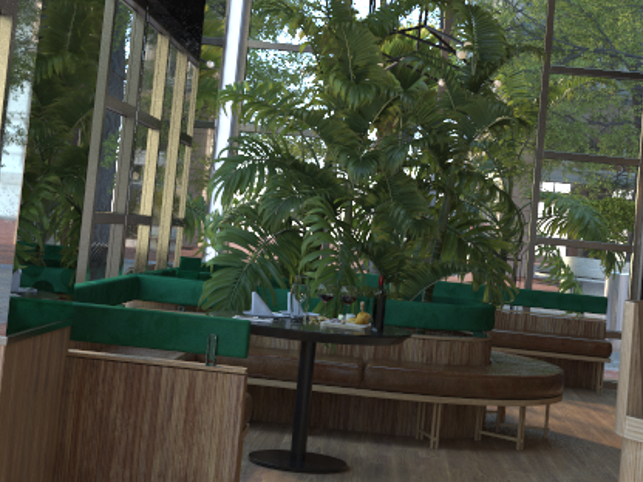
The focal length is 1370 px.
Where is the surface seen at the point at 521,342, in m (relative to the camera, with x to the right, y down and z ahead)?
(1.78, 0.89, 12.44)

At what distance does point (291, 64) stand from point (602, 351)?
12.9 ft

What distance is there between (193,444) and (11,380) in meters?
1.09

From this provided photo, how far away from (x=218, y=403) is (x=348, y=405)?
294 cm

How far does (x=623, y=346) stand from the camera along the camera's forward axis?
5.08 meters

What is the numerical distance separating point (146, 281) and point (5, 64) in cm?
399

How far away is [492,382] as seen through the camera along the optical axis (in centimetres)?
846

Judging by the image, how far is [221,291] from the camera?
8699 millimetres

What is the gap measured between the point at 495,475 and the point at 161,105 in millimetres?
3209

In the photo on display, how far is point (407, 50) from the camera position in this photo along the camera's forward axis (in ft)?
43.1

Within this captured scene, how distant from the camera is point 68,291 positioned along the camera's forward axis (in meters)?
5.92

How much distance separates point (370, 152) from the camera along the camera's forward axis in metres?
8.98

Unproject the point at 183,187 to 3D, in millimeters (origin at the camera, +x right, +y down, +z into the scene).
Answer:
(-908, -352, 8978)

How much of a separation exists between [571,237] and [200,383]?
7.69 metres

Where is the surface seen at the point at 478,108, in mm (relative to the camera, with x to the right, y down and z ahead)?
(1061, -899, 9295)

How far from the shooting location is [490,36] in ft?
31.5

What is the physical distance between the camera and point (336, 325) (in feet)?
23.9

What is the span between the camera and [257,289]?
8844 millimetres
